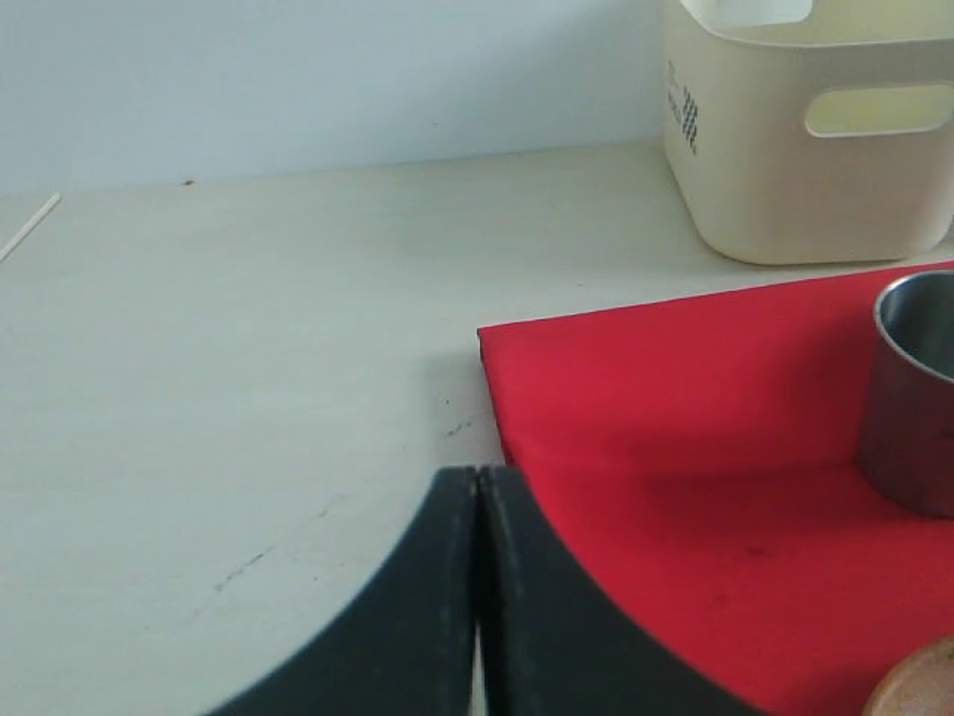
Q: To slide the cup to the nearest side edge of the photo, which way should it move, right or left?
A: right
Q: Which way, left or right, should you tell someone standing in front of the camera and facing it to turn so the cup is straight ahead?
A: left
